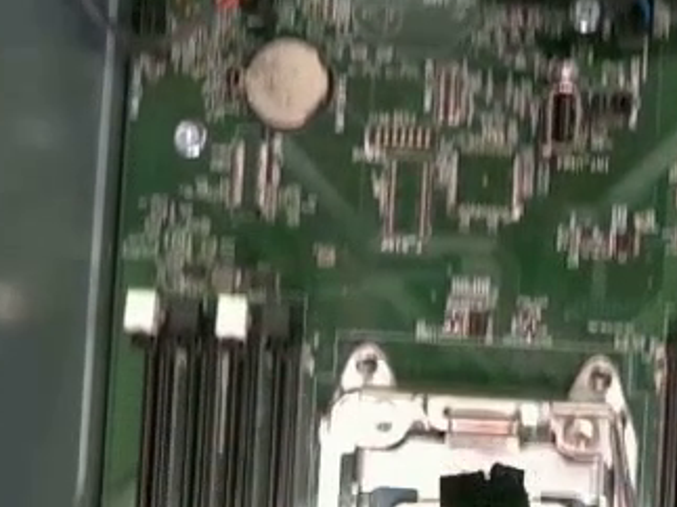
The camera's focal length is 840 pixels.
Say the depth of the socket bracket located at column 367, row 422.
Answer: About 0.201 meters.
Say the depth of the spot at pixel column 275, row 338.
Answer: About 0.191 meters.
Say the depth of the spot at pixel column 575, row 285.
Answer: About 0.197 meters.
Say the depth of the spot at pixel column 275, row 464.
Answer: About 0.207 meters.
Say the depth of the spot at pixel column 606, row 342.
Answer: About 0.197 meters.
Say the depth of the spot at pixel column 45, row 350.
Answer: About 0.186 meters.
